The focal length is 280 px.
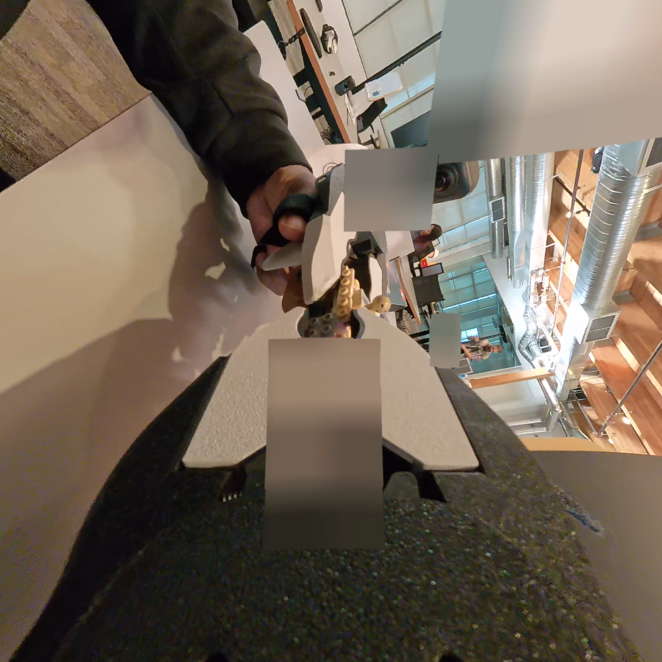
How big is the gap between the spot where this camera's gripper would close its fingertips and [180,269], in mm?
132

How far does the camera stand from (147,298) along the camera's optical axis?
17.7cm

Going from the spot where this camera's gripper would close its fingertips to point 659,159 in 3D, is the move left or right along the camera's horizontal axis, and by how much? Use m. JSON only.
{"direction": "right", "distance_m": 2.477}

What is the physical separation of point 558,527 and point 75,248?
220 millimetres

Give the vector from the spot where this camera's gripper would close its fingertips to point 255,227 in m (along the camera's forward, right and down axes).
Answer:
(0.113, -0.070, -0.086)

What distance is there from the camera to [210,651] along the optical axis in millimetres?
37

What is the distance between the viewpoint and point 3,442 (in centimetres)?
10.8

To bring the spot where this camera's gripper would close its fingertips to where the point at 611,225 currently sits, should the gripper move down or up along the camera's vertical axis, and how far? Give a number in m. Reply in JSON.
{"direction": "up", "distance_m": 1.023}

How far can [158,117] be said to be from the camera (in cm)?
22.6

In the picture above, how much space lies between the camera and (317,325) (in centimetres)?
13.8

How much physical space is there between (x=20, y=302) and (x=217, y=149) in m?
0.197

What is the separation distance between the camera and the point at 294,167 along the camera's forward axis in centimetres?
23.4

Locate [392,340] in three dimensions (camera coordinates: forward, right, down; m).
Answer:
(0.104, 0.023, 0.004)

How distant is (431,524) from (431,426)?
26mm

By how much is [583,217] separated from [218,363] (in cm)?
609.2

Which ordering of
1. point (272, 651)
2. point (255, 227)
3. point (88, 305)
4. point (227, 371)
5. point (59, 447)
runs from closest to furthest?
point (272, 651) → point (227, 371) → point (59, 447) → point (88, 305) → point (255, 227)

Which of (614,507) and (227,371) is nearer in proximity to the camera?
(227,371)

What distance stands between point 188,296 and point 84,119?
1.303m

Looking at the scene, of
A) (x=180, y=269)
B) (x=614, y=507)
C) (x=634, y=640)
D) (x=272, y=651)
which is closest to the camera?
(x=272, y=651)

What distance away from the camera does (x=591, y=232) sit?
9.844ft

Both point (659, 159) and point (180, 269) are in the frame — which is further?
point (659, 159)

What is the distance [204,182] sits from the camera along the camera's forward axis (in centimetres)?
25.6

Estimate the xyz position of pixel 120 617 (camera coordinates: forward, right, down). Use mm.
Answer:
(39, -30, 40)

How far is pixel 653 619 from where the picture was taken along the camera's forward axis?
391 mm

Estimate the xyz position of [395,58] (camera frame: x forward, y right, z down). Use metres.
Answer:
(4.739, 1.097, -4.644)

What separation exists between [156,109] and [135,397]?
0.759ft
